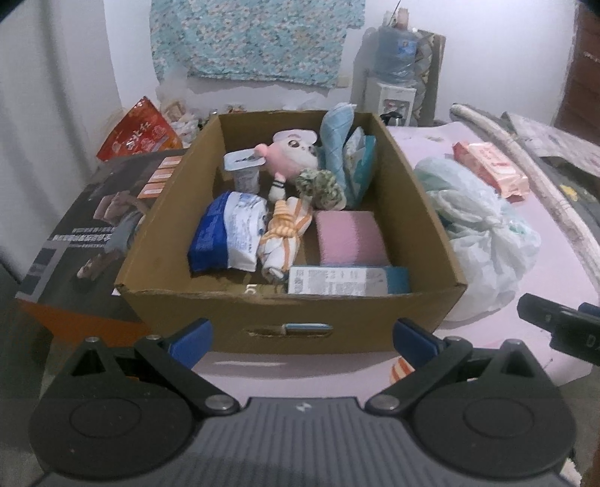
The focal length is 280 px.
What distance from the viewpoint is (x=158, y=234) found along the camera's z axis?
263 mm

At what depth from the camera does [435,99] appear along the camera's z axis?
62.16 inches

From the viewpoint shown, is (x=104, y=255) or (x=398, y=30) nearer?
(x=104, y=255)

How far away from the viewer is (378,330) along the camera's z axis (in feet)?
0.767

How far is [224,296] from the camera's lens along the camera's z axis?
195 millimetres

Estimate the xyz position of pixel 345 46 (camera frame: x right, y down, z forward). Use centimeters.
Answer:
(27.5, -136.8, 144.4)

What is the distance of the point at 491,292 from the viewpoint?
262 millimetres

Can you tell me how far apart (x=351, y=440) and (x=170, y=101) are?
6.527 ft

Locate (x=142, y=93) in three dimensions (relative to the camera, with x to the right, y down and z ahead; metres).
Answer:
(-0.926, -0.939, 1.218)

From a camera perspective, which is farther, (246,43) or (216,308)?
(246,43)

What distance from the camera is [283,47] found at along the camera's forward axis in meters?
1.410

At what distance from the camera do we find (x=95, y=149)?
1122 millimetres

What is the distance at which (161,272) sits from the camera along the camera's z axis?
26.6 centimetres

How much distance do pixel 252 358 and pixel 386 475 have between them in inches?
10.20

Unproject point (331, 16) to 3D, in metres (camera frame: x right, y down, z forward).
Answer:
(0.177, -1.501, 1.274)

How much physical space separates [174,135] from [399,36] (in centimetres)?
143.6

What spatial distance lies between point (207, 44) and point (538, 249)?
1.890m

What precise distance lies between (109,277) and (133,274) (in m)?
0.260

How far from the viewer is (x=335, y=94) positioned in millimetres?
1709

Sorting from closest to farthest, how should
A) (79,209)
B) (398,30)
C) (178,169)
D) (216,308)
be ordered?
1. (216,308)
2. (178,169)
3. (79,209)
4. (398,30)

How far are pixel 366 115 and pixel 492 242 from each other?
0.306 m

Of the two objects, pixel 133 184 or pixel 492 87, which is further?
pixel 492 87

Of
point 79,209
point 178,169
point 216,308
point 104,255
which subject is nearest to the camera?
point 216,308
